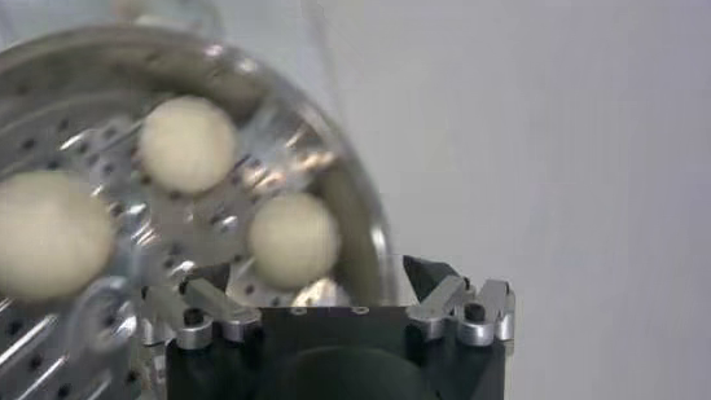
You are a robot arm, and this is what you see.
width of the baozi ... 7.0 cm
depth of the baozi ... 32.2 cm
